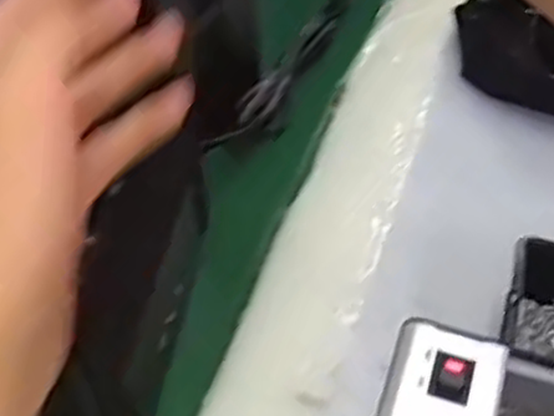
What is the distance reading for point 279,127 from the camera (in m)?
0.62

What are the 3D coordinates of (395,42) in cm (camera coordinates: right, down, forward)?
(9.6, -13.4, 65.5)

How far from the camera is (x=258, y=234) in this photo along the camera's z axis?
0.54m

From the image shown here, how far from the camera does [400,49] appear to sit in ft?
2.13

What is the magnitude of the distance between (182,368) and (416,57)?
0.31 m

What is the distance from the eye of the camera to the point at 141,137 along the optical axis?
0.29 m

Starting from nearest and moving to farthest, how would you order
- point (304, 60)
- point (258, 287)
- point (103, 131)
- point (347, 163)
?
point (103, 131) → point (258, 287) → point (347, 163) → point (304, 60)

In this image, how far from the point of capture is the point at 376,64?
0.65 meters

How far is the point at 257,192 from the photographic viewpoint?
565 millimetres

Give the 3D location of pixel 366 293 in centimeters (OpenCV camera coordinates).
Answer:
(5.7, 5.4, 52.2)

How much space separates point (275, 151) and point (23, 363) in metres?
0.41

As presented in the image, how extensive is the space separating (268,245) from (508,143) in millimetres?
201

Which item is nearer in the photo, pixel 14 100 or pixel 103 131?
pixel 14 100

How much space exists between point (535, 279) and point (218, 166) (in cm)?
22.2

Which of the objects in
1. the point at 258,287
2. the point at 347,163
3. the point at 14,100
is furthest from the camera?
the point at 347,163

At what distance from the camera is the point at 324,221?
0.56m

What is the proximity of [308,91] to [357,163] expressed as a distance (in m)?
0.09

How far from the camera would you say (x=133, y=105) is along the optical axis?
0.29m

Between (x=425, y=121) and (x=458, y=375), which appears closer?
(x=458, y=375)

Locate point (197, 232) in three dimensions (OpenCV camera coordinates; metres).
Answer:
(-0.051, 0.015, 0.523)

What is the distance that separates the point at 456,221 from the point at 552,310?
4.08 inches

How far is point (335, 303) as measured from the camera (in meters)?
0.52

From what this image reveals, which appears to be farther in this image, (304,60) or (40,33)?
(304,60)
